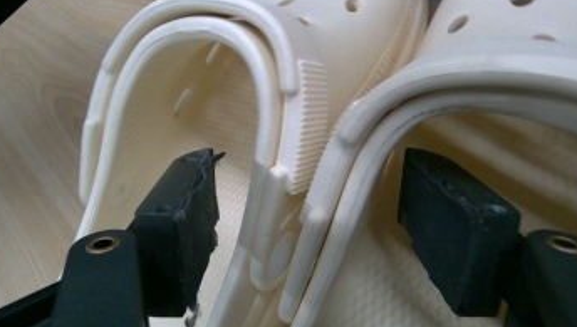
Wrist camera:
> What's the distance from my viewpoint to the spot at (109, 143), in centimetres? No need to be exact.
14 centimetres.
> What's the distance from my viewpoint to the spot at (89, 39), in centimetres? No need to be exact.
30 centimetres.
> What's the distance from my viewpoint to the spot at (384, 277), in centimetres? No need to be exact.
15 centimetres.
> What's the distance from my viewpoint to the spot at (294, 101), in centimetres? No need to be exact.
10 centimetres.
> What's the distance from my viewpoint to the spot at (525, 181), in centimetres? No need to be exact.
14 centimetres.
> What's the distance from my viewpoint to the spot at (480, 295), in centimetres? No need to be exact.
7 centimetres.
